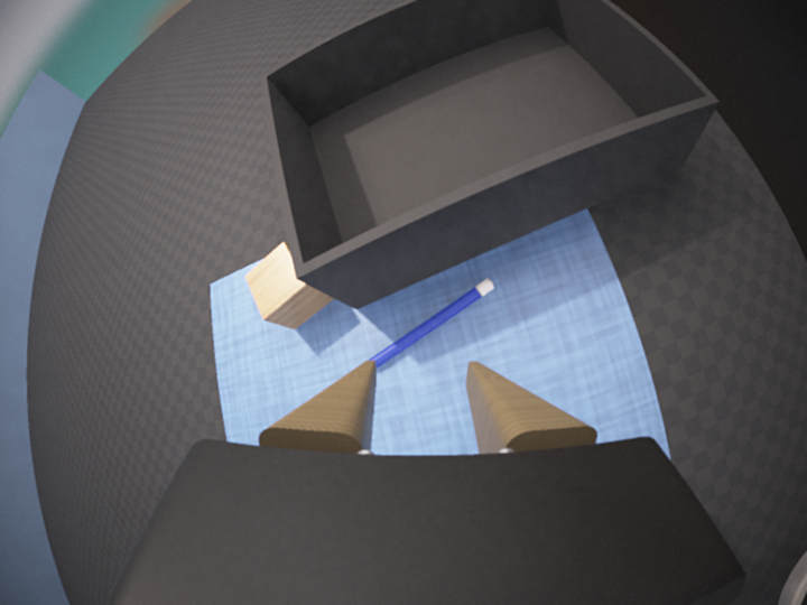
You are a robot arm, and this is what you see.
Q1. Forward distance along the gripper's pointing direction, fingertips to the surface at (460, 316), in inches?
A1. That'd be 4 inches.

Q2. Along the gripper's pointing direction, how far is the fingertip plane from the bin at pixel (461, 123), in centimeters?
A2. About 18 centimeters.

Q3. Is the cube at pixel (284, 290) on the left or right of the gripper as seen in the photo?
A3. Left, that's it.

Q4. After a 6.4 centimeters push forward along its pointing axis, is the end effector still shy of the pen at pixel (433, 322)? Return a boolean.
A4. true

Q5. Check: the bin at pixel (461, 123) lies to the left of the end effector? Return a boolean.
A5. false

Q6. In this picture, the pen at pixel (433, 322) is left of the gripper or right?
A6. For the pen at pixel (433, 322), it's right.

